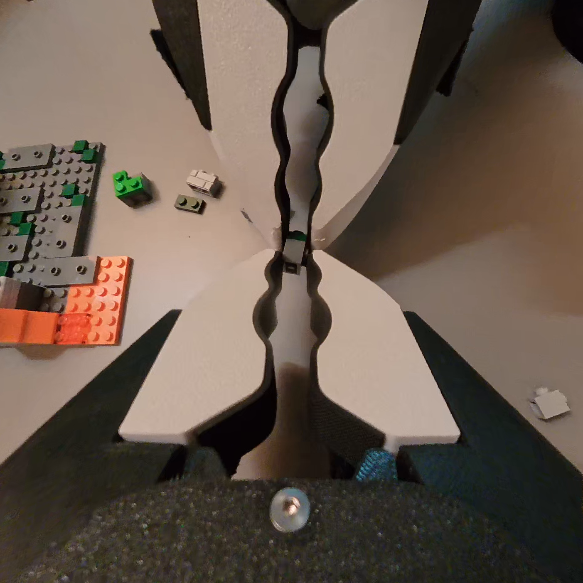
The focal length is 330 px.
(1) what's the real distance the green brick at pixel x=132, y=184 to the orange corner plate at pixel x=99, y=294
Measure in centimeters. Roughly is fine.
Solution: about 6 cm
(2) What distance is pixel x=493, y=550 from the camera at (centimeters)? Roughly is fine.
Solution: about 5 cm
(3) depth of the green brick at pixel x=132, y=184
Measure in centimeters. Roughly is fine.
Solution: about 19 cm
